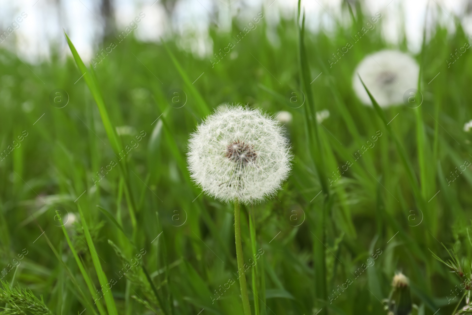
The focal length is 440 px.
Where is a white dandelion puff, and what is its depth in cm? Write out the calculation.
Position in the image: (239, 155)
Endpoints: (189, 147), (290, 163)
Size in pixels = sqrt((290 - 189)**2 + (163 - 147)**2) = 102 px
Real size ~ 4.2 cm
Distance = focal length * real size / size in pixels = 440 * 4.2 / 102 = 18.1 cm
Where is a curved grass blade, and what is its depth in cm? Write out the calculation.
Position in the image: (399, 150)
Endpoints: (360, 75), (426, 207)
Size in pixels = sqrt((426 - 360)**2 + (207 - 75)**2) = 148 px
Real size ~ 7.8 cm
Distance = focal length * real size / size in pixels = 440 * 7.8 / 148 = 23.2 cm
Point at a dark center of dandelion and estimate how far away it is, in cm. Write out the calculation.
Position in the image: (240, 153)
Endpoints: (226, 149), (257, 156)
Size in pixels = sqrt((257 - 226)**2 + (156 - 149)**2) = 32 px
Real size ~ 1.3 cm
Distance = focal length * real size / size in pixels = 440 * 1.3 / 32 = 17.9 cm
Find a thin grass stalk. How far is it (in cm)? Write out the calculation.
Position in the image: (106, 125)
Endpoints: (64, 31), (135, 233)
Size in pixels = sqrt((135 - 64)**2 + (233 - 31)**2) = 214 px
Real size ~ 10.6 cm
Distance = focal length * real size / size in pixels = 440 * 10.6 / 214 = 21.8 cm
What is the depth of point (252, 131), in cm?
17.9
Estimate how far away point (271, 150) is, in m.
0.179
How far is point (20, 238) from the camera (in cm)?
29.5
